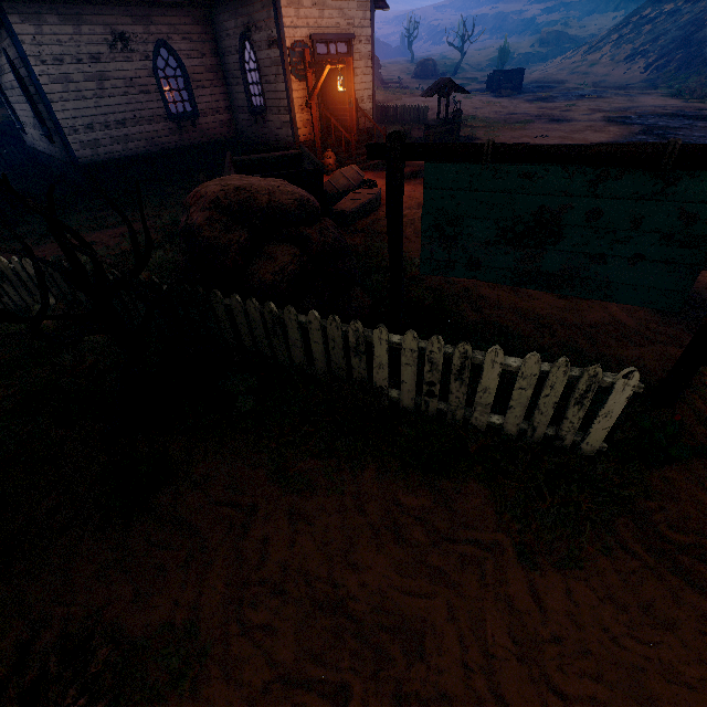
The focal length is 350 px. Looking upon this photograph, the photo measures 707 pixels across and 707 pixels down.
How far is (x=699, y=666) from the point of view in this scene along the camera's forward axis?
2.07m

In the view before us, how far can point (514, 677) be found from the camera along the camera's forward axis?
2.09 metres

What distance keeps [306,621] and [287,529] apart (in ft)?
2.11

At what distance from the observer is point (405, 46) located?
7281 centimetres

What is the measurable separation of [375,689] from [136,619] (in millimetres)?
1676

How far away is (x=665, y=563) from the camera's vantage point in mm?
2498

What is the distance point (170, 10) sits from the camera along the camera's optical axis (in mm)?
11602

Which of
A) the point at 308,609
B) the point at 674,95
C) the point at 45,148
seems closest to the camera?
the point at 308,609

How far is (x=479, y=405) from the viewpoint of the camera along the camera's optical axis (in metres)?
3.29

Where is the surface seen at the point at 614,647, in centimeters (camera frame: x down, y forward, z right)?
(181, 217, 160)

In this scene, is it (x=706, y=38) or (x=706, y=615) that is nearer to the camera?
(x=706, y=615)

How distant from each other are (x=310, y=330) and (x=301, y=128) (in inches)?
453

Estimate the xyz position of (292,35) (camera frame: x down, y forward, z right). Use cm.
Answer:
(-969, 1078, -187)

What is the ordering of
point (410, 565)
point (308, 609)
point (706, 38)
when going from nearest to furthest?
point (308, 609)
point (410, 565)
point (706, 38)

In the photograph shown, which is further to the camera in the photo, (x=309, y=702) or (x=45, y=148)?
(x=45, y=148)

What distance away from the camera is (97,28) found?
1063 centimetres

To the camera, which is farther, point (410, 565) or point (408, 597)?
point (410, 565)

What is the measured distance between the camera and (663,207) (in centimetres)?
276

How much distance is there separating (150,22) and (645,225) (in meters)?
15.6

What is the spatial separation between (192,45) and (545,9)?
8622 centimetres

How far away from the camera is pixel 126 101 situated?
11758 mm

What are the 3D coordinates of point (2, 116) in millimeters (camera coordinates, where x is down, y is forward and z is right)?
(-13783, 20562, -20402)

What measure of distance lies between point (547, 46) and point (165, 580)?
82132 mm
